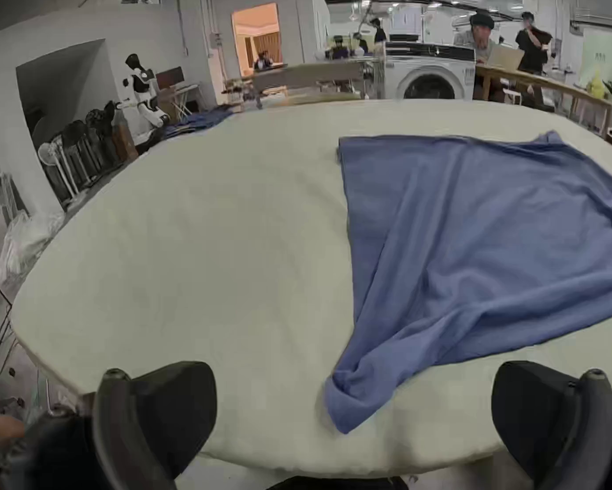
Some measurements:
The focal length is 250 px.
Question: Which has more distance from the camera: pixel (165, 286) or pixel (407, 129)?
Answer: pixel (407, 129)

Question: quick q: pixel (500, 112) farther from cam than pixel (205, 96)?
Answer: no

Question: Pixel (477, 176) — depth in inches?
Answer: 13

